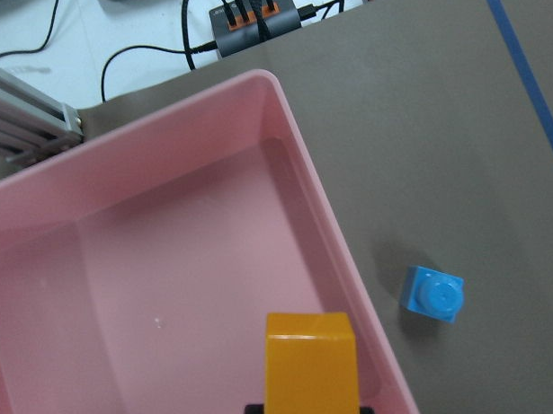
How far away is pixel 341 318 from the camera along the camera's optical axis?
141 mm

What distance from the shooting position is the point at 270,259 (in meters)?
0.340

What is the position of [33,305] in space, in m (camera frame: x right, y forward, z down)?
(-0.212, 0.362, 0.086)

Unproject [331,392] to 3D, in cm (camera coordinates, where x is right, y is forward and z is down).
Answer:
(1.6, 12.3, 5.5)

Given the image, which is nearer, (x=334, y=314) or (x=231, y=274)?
(x=334, y=314)

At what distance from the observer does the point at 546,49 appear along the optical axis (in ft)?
1.095

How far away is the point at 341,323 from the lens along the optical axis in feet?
0.447

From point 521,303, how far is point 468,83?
17.8cm

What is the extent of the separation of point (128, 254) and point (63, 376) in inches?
4.55

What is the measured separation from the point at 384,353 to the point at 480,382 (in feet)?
0.441

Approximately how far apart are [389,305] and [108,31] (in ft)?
1.500

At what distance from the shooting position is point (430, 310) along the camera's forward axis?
27.0 cm

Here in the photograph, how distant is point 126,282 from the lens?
35.3 centimetres

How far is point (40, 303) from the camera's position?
14.24 inches

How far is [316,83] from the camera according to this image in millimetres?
356

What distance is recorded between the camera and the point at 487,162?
0.329 m

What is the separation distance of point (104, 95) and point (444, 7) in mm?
352

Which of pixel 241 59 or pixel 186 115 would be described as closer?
pixel 186 115

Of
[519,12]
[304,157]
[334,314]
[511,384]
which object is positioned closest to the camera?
[334,314]

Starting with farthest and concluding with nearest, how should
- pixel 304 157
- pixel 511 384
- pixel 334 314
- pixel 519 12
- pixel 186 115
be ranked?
pixel 519 12 > pixel 511 384 > pixel 186 115 > pixel 304 157 > pixel 334 314

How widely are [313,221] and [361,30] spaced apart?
170 millimetres

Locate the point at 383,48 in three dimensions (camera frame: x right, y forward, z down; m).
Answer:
(0.091, 0.352, -0.135)

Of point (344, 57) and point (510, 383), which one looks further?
point (344, 57)
